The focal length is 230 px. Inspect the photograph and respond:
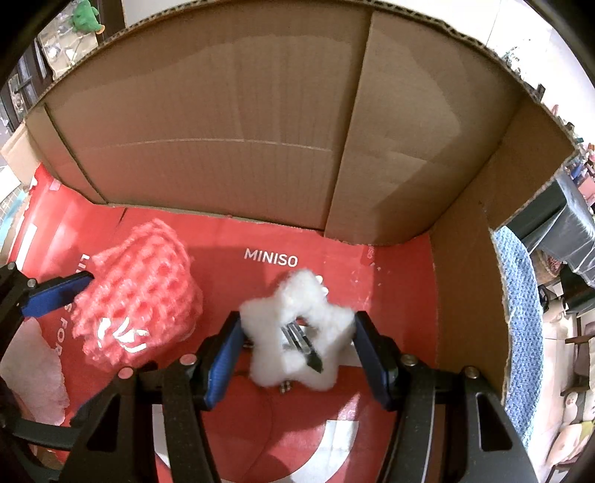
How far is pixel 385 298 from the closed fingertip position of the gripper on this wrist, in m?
0.055

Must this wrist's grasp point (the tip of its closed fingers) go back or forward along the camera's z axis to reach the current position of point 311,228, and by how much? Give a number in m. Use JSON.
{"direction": "forward", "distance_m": 0.020}

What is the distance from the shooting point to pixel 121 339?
83mm

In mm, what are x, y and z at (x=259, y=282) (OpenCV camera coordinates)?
(-24, 15, 138)

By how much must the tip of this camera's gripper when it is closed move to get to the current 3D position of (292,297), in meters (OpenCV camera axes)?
(-0.004, -0.017, -0.017)

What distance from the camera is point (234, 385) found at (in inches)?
4.34

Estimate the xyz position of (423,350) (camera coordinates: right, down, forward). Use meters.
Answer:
(0.068, 0.050, 0.103)

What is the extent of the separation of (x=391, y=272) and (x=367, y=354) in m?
0.069

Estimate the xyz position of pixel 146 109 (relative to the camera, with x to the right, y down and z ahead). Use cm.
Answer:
(-7.6, -7.4, 7.7)

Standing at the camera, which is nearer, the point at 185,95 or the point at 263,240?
the point at 185,95

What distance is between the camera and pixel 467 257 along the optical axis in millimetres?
87

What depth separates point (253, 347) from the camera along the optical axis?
0.107m

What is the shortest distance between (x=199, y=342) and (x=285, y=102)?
0.131m

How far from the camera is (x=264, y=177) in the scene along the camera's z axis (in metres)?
0.115

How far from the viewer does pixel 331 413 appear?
106mm

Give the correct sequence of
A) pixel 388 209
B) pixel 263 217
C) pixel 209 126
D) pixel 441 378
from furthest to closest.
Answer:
1. pixel 263 217
2. pixel 388 209
3. pixel 209 126
4. pixel 441 378

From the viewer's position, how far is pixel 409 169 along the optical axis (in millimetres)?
90

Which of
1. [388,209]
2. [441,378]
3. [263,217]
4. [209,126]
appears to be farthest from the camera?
[263,217]

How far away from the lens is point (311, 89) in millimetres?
68

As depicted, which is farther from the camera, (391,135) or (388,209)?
(388,209)

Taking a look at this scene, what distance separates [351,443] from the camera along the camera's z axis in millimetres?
97

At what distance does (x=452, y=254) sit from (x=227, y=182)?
13.1 cm

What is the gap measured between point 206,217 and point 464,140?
0.163 m

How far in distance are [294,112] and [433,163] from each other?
0.065m

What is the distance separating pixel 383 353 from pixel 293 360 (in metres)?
0.046

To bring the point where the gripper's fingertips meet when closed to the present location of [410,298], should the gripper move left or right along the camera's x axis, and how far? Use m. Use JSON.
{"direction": "right", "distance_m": 0.066}
